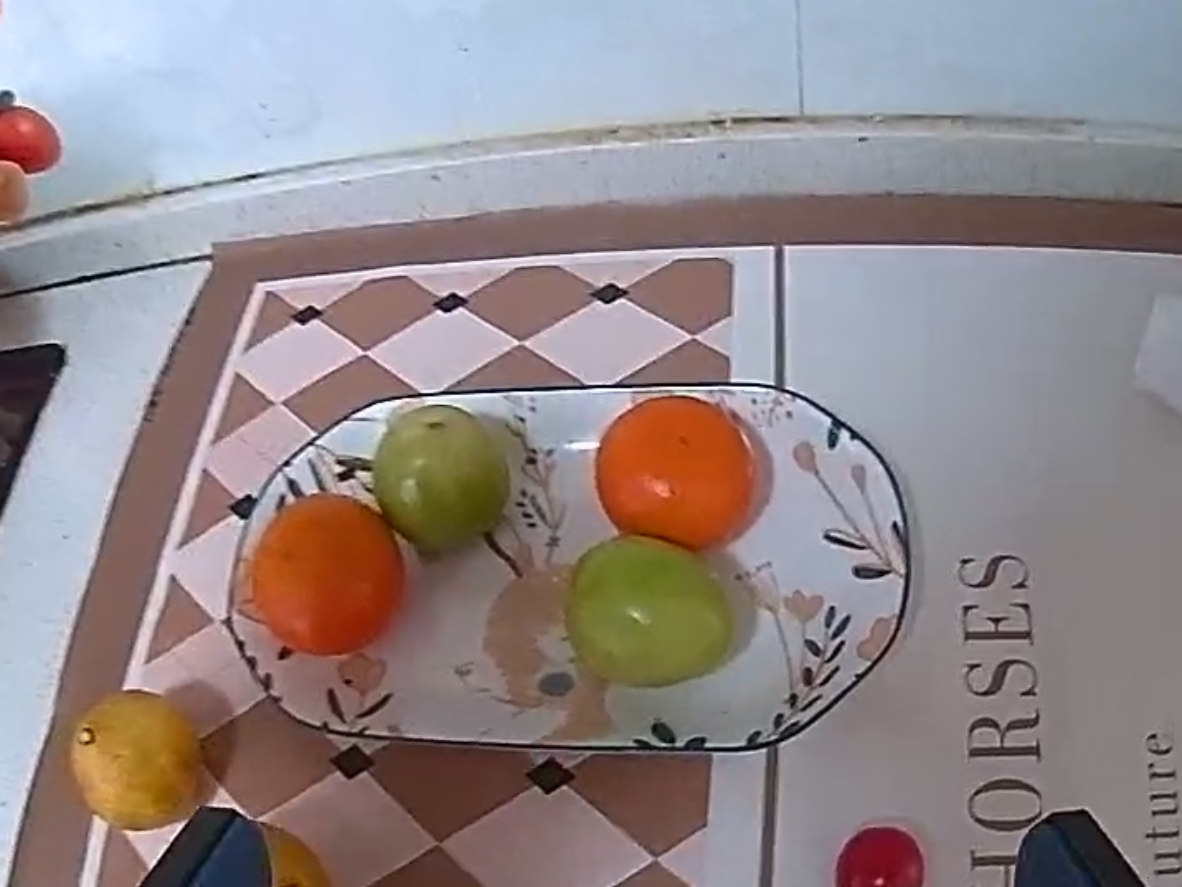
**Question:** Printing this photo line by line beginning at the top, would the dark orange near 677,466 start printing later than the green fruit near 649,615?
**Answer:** no

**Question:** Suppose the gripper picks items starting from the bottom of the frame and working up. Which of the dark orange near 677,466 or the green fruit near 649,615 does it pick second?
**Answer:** the dark orange

